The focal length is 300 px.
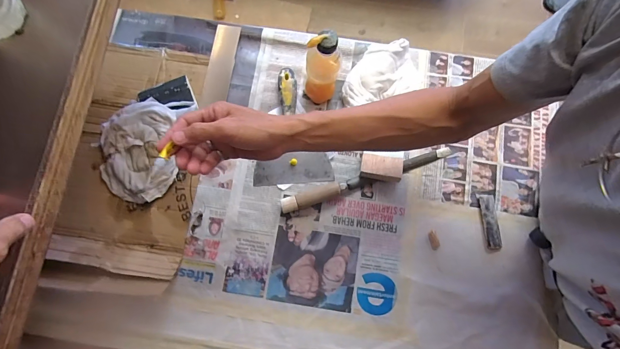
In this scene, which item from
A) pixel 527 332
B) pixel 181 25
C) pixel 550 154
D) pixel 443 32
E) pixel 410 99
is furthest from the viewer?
pixel 443 32

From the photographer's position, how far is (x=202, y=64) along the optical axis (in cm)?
58.9

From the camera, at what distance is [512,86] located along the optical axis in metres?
0.31

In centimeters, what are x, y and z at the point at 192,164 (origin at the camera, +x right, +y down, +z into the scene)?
(-13.3, -1.2, 34.4)

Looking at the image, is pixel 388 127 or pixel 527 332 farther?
pixel 527 332

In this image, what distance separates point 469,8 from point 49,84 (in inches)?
72.89

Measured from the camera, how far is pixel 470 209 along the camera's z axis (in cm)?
54.2

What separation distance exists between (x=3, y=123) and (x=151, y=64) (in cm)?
24.1

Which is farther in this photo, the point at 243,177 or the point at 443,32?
the point at 443,32

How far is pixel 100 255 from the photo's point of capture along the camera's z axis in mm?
507

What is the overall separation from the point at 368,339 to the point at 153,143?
49.0cm

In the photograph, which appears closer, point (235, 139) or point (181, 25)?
point (235, 139)

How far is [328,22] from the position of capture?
61.78 inches

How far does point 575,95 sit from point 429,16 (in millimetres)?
1587

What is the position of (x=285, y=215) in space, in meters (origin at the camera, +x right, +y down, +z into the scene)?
(-0.044, 0.072, 0.535)

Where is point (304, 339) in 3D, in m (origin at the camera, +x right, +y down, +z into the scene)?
(-0.009, 0.275, 0.505)

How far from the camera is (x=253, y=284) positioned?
0.51 m

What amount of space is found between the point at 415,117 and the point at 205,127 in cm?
26.1

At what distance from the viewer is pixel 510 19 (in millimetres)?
1635

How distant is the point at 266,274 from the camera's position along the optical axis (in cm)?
51.2

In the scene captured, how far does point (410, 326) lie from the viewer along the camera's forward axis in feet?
1.66

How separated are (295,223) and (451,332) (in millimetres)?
317

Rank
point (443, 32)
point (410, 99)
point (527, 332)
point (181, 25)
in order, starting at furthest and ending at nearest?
point (443, 32) → point (181, 25) → point (527, 332) → point (410, 99)
